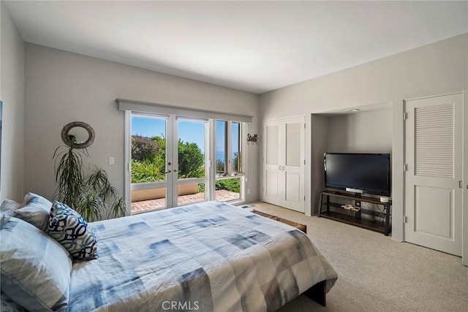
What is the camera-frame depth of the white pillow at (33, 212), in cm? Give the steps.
Edges: (14, 211), (47, 228)
Actual size across the line of sight ≈ 23.7 cm
Size in the image = √((47 − 14)² + (228 − 211)²) = 37 px
Focal length ≈ 210 px
Distance from the camera = focal length × actual size / size in the image = 210 × 23.7 / 37 = 134.5 cm
